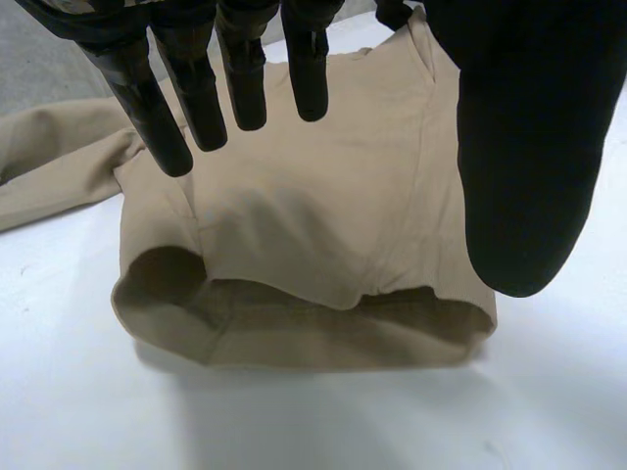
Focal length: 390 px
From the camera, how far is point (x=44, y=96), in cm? 64
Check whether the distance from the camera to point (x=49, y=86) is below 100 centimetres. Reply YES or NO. YES
